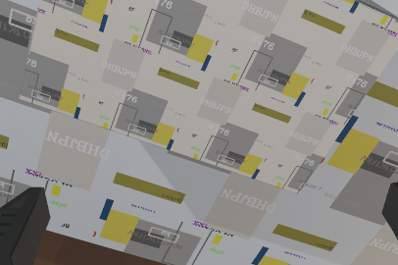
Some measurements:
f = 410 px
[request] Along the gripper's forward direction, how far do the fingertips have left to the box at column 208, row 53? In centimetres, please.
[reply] 11.3
